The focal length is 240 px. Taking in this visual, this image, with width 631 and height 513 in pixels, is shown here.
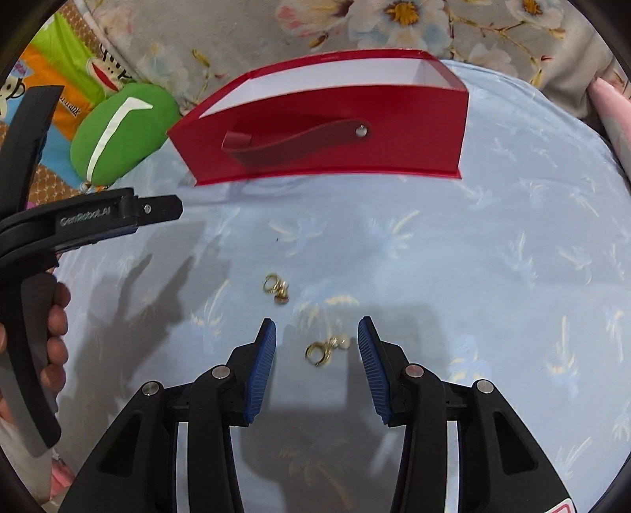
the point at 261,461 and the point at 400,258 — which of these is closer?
the point at 261,461

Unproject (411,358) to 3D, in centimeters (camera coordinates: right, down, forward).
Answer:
(5.5, 5.4, 12.8)

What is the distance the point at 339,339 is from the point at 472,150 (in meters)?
0.263

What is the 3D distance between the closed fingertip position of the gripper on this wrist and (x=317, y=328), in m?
0.022

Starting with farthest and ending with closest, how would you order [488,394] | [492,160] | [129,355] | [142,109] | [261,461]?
[142,109] → [492,160] → [129,355] → [261,461] → [488,394]

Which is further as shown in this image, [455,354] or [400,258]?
[400,258]

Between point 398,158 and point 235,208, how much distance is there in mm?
172

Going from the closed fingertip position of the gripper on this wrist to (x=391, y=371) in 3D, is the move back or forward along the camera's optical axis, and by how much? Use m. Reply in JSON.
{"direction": "back", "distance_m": 0.049}

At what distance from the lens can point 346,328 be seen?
147 millimetres

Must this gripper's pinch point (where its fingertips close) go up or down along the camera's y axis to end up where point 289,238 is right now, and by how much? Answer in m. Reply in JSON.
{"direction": "up", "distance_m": 0.058}

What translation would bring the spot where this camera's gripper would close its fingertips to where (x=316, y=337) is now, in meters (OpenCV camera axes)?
(-0.001, 0.008, 0.019)

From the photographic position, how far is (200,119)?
0.206 metres

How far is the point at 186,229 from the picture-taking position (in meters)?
0.243

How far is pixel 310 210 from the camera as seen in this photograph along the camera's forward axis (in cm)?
21.4

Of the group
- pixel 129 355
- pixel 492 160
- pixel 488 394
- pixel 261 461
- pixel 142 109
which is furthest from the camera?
pixel 142 109

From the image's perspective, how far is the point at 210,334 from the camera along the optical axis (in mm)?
164

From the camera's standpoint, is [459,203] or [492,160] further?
[492,160]

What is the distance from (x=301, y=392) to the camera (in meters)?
0.130

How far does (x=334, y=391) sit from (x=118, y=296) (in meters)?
0.257

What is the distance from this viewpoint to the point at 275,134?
21.5cm

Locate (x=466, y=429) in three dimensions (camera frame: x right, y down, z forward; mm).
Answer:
(51, 56, 57)

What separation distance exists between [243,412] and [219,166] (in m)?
0.278

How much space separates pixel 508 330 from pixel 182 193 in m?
0.388

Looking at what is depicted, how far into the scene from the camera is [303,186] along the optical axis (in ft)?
0.777

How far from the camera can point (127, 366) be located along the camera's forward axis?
0.160 meters

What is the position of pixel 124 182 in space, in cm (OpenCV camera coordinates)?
(-47.1, -20.2, 43.6)

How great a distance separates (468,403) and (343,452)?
7.8 cm
